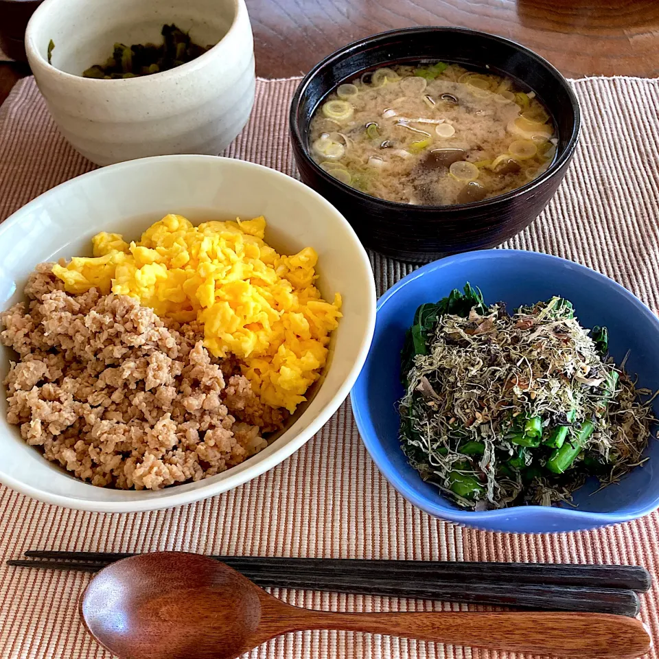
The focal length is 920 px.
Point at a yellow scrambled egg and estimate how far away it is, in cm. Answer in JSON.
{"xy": [224, 295], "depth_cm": 34.5}
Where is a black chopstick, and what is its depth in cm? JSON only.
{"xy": [421, 579], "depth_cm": 32.2}
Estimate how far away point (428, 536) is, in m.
0.336
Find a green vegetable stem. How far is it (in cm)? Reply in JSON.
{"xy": [570, 449], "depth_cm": 32.5}
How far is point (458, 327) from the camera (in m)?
0.352
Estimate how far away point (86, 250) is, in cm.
37.8
